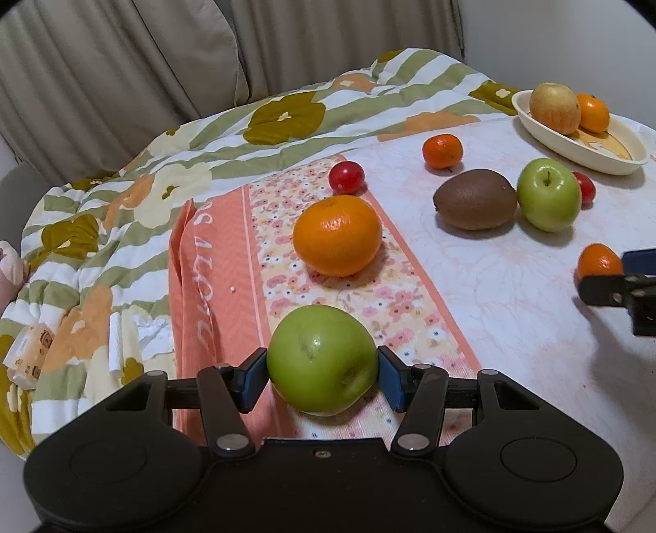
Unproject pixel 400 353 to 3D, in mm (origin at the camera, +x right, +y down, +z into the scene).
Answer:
(43, 38, 164)

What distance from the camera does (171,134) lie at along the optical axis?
99.5cm

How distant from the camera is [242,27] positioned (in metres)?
0.808

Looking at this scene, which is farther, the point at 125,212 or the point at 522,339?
the point at 125,212

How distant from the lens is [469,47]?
97.8 centimetres

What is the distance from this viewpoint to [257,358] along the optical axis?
12.7 centimetres

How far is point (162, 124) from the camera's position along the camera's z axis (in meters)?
1.015

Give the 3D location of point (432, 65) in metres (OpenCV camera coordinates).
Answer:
(0.392, -0.777, 0.826)

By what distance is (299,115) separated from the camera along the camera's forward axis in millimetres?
791

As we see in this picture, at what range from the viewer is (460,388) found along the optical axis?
9.4 cm

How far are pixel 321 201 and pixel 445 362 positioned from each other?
0.409ft

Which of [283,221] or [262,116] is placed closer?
[283,221]

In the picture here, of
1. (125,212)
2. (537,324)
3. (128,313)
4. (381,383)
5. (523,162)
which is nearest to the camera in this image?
(381,383)

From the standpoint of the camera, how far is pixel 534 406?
70mm

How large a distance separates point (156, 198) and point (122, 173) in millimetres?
601

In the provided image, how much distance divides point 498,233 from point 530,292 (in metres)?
0.054

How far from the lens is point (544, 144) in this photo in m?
0.253

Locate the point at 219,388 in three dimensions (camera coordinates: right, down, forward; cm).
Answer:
(-3.2, 3.2, 8.8)

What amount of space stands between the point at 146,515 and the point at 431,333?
162 millimetres

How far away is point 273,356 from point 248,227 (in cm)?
16.7

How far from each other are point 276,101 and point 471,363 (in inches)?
38.60

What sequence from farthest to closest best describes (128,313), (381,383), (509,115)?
(509,115) > (128,313) > (381,383)

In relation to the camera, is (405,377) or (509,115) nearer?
(405,377)
